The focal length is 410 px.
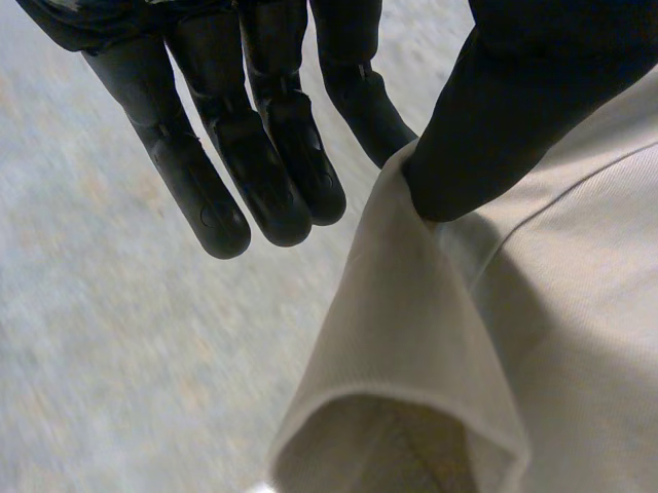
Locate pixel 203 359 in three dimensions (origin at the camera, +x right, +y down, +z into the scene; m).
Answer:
(-0.163, 0.141, 0.516)

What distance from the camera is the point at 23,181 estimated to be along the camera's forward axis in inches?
18.87

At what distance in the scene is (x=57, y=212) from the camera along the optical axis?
0.486m

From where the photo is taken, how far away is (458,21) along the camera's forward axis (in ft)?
2.021

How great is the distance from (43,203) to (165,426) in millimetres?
312

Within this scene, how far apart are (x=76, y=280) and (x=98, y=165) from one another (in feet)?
0.473

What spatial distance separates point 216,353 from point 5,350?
0.239 metres

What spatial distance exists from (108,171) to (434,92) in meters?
0.465

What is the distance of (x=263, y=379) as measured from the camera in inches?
20.94

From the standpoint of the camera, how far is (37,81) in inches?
19.20

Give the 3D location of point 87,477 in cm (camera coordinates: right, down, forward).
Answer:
(-29.2, 27.5, 48.3)

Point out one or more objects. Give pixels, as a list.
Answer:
- waistband [411,308]

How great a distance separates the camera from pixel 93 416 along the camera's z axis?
48.6 cm

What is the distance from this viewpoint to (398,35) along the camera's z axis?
0.593 meters

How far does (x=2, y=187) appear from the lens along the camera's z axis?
47.4cm
